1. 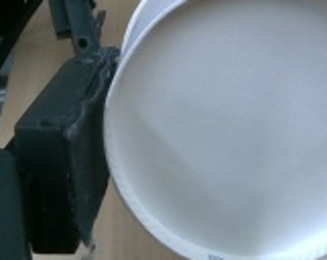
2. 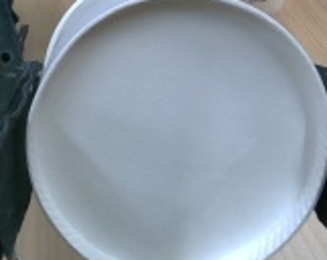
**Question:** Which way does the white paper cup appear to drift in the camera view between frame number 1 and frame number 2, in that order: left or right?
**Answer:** Left.

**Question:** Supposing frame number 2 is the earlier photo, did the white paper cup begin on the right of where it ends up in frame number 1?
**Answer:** No.

